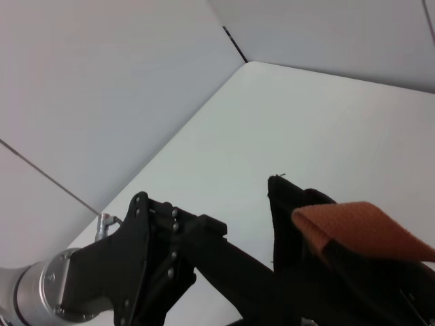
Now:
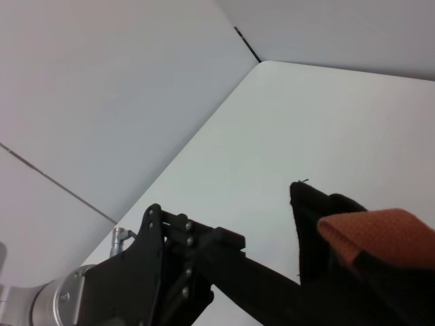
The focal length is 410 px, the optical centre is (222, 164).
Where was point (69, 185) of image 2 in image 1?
[53, 174]
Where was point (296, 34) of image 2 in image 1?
[282, 37]
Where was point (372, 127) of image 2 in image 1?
[350, 129]
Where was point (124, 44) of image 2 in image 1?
[115, 37]
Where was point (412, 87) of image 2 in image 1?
[389, 93]
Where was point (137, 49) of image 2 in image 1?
[127, 42]
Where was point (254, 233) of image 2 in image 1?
[235, 226]
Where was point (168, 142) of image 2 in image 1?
[153, 136]
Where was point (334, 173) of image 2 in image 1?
[313, 171]
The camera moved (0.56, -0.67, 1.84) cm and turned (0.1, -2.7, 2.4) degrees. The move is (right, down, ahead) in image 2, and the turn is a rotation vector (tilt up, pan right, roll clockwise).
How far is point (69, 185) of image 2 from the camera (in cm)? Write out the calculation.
Match in image 1: (53, 174)
Lens distortion: small
With the camera's turn undone = (53, 174) rotated by (-0.1, 2.7, -2.4) degrees = (76, 181)
Shift in x = 76 - 69 = 7 px, too small to triangulate
Estimated depth ≈ 68.3 cm
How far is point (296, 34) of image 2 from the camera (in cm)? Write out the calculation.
Match in image 1: (282, 37)
Lens distortion: small
With the camera's turn undone = (282, 37) rotated by (-0.1, 2.7, -2.4) degrees = (296, 34)
Shift in x = 296 - 296 = 0 px, too small to triangulate
Estimated depth ≈ 63.8 cm
